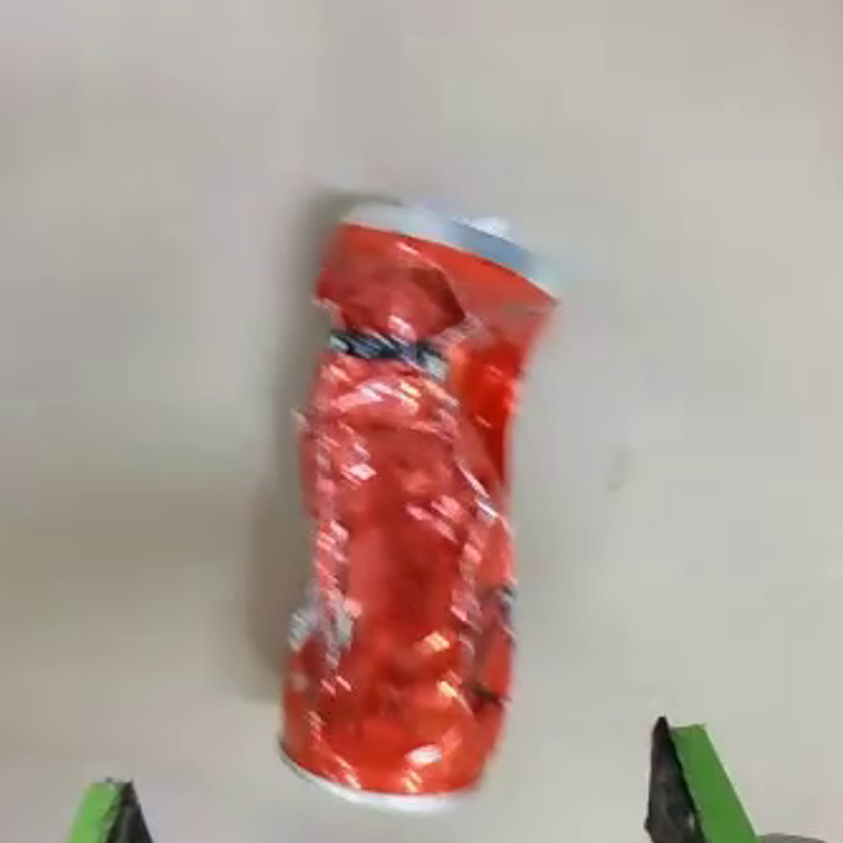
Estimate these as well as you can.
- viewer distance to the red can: 17.3 centimetres
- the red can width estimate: 4.4 centimetres
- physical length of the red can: 12.4 centimetres
